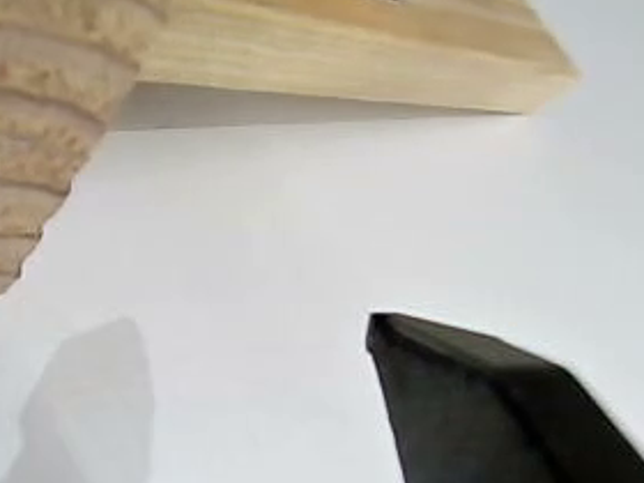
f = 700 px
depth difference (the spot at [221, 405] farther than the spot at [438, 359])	5 cm
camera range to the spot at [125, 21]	7 cm
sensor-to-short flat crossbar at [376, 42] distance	17 cm
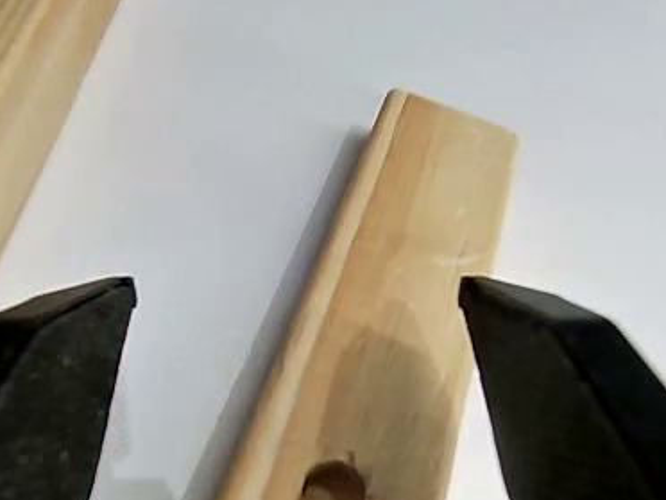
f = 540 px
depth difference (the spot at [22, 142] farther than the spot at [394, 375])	2 cm
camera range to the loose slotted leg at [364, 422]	10 cm
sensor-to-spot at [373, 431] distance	10 cm
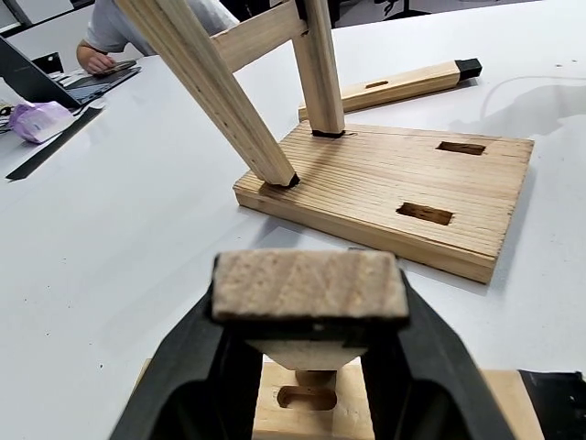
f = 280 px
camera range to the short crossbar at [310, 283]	6 cm
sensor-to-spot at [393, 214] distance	21 cm
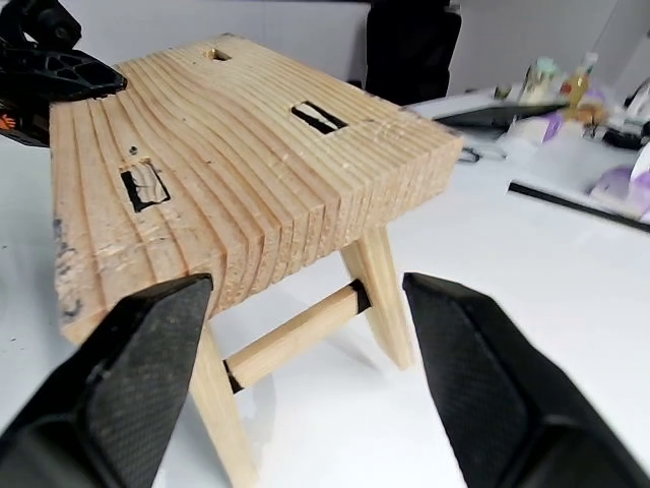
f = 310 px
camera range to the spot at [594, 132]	87 cm
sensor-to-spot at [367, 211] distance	14 cm
